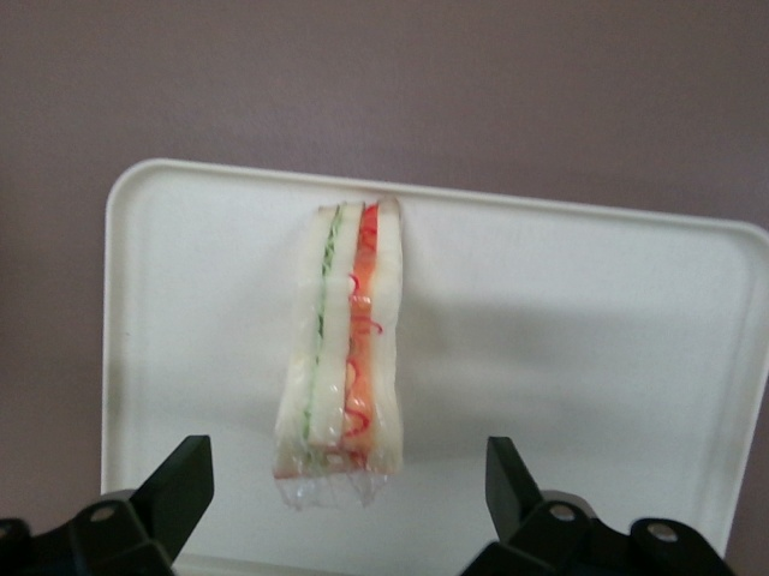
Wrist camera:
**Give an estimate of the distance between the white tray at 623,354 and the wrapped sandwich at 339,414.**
Approx. 177 millimetres

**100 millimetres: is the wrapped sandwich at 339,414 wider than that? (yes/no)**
No

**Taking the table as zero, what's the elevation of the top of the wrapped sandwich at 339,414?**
Approx. 96 millimetres

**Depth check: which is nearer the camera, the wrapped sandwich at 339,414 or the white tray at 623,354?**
The wrapped sandwich

